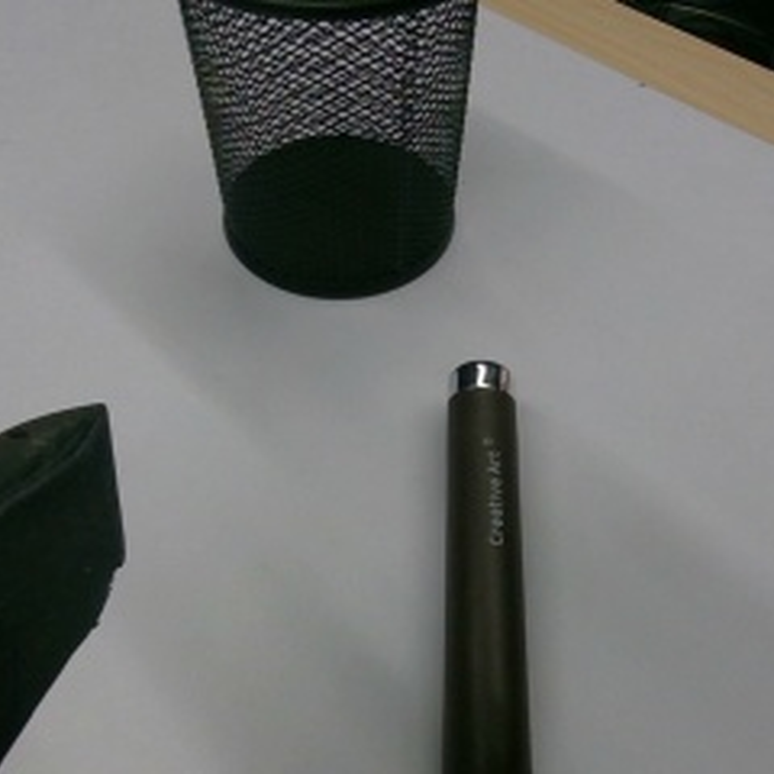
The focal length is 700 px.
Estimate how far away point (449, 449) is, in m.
0.18
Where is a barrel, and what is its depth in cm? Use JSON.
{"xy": [485, 565], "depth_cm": 16.3}
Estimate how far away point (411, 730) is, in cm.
15.8
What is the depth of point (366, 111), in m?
0.18
